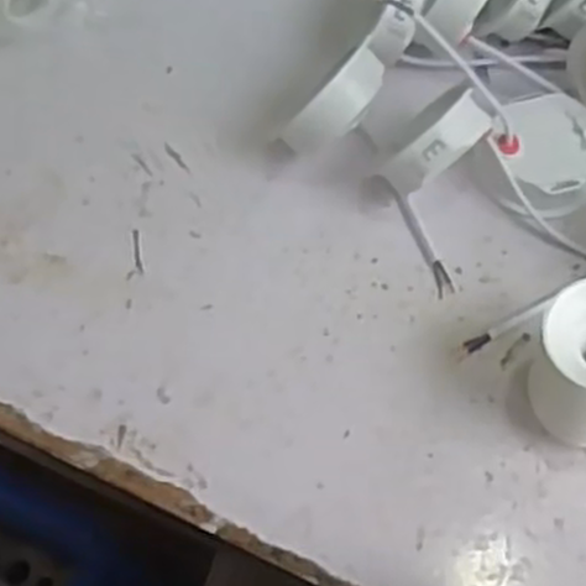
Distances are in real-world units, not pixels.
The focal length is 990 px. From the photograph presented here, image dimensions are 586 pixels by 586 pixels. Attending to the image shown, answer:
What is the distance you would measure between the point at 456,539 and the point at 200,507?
118mm

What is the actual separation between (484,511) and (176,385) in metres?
0.159

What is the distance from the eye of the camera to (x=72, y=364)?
0.492m

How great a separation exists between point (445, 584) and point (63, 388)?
202 mm

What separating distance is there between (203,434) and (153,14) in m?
0.254

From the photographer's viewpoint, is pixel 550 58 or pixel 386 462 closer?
pixel 386 462

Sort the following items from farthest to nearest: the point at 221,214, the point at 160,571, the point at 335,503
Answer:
1. the point at 160,571
2. the point at 221,214
3. the point at 335,503

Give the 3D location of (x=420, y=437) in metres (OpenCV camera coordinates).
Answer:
(0.061, 0.069, 0.467)

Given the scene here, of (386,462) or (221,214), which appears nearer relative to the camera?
(386,462)

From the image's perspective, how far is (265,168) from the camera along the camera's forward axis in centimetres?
53.8

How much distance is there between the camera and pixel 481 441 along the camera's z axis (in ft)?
1.518

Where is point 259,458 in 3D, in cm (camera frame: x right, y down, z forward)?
(-1.5, 7.8, 46.9)

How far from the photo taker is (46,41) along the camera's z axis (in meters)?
0.580

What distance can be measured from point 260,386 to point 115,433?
0.071m

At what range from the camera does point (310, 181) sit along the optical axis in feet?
1.739

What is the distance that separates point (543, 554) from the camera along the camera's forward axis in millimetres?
436

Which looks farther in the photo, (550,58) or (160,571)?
(160,571)

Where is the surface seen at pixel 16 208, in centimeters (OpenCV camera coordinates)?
(-14.2, -4.4, 53.9)

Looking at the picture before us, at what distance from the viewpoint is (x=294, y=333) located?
19.42 inches

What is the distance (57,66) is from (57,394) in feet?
0.648

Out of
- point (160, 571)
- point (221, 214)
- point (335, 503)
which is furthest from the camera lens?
point (160, 571)

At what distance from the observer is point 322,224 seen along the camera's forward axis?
519 mm

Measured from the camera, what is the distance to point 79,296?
510 millimetres
